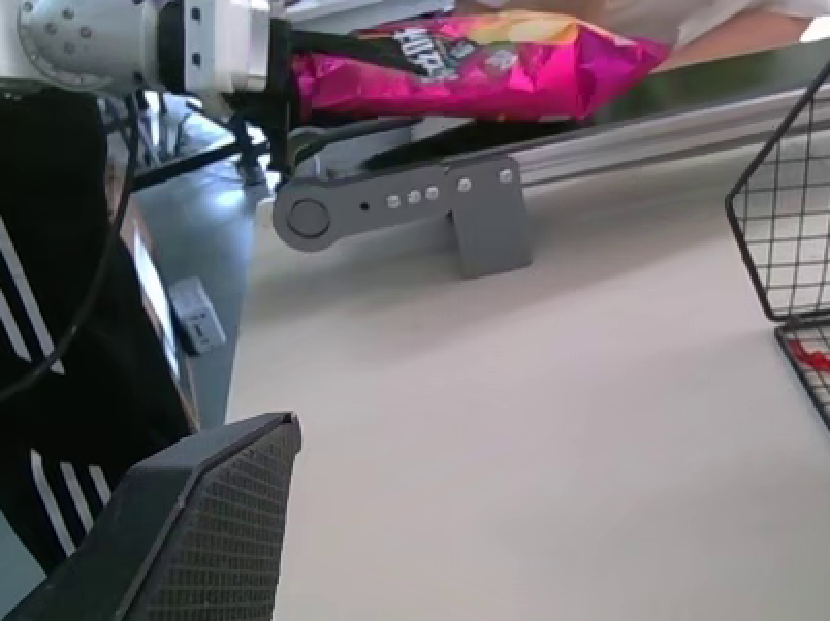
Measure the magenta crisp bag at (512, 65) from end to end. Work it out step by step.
True size ≈ 20.3 cm
Endpoints: (294, 61), (653, 68)
Apparent size = √((653 − 294)² + (68 − 61)²) = 359 px
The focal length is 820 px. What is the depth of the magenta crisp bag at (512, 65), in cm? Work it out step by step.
Distance = focal length × true size / apparent size = 820 × 20.3 / 359 = 46.4 cm
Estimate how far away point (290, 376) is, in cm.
43.6
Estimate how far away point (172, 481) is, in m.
0.074
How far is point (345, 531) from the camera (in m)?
0.328
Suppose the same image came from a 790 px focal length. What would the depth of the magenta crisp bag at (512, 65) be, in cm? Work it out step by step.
Distance = focal length × true size / apparent size = 790 × 20.3 / 359 = 44.7 cm
